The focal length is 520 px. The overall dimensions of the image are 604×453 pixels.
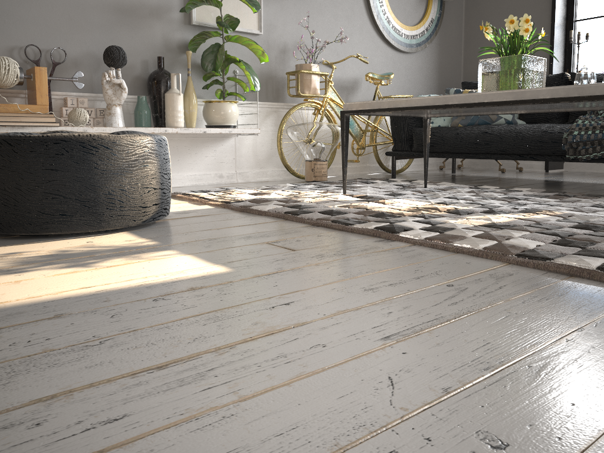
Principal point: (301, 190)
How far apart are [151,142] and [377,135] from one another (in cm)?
317

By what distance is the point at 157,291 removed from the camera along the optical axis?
1.12 metres

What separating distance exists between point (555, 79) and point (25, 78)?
3.42 meters

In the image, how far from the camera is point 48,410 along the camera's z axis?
0.63 meters

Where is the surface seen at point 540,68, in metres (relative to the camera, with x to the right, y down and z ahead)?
(1.07, -0.55, 2.35)

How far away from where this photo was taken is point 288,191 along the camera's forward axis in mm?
2938

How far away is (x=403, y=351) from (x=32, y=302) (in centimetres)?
73

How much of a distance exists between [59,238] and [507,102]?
170 centimetres

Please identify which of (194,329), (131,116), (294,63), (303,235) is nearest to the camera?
(194,329)

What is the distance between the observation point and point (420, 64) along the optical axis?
5.10 m

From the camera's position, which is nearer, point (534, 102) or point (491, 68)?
point (534, 102)

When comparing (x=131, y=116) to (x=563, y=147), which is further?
(x=131, y=116)

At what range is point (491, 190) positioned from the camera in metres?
3.05

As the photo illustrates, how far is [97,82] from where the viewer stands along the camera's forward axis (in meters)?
3.18

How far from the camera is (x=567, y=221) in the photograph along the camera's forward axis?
74.7 inches

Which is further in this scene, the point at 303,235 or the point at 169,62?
the point at 169,62

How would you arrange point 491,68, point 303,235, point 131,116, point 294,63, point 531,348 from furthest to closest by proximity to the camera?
1. point 294,63
2. point 131,116
3. point 491,68
4. point 303,235
5. point 531,348

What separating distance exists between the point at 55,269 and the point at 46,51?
7.04 feet

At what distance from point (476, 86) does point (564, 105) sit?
211 cm

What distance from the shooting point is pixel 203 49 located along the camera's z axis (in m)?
3.62

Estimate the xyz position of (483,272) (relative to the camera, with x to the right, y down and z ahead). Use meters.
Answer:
(0.44, 0.20, 1.26)

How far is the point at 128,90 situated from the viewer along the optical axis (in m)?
3.31

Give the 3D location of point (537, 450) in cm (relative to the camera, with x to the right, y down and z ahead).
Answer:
(24, 27, 54)
